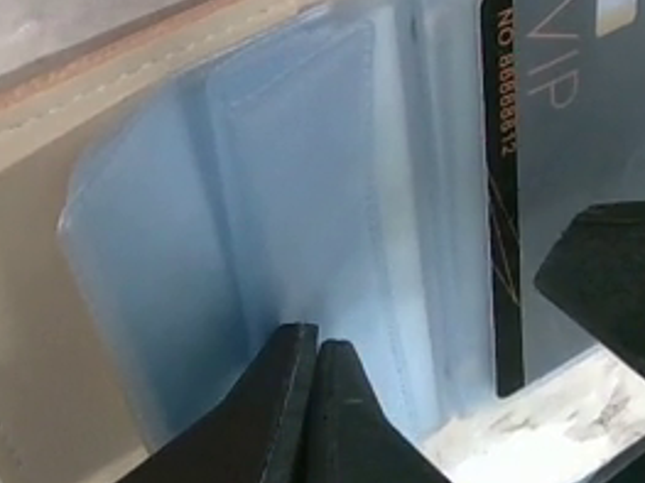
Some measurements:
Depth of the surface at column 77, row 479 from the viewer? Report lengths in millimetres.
145

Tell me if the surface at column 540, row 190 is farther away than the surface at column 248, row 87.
Yes.

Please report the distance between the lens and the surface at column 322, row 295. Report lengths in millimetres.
150

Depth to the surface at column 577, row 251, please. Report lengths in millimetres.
141

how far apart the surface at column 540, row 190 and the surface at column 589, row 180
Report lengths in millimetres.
11

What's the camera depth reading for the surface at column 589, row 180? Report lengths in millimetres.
167

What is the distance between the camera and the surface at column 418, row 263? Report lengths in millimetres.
158

